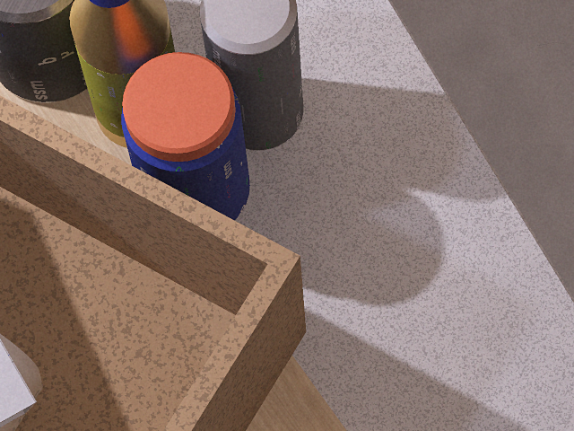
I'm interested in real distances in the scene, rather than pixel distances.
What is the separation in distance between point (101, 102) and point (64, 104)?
67 mm

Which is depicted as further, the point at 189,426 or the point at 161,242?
the point at 161,242

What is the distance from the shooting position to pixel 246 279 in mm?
1104

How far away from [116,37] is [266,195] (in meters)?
0.158

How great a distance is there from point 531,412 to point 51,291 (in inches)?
11.20

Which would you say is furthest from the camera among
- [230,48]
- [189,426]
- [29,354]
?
[29,354]

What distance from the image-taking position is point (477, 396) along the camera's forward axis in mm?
1155

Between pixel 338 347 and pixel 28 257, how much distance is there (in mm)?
189

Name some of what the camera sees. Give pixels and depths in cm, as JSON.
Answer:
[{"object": "jar", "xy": [188, 130], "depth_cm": 108.9}]

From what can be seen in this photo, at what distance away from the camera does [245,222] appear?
1201 mm

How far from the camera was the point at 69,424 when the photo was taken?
3.782 ft

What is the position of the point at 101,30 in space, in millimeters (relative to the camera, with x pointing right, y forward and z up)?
(-100, 1098, 100)

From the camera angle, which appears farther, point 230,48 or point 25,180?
point 25,180

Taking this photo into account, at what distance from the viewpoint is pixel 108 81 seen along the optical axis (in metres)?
1.138

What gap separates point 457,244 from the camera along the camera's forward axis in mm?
1191

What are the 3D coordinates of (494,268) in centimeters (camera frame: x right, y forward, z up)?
(12.0, 118.4, -3.1)

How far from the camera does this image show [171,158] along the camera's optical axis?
1.093m

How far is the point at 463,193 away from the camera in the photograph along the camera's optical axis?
3.946ft
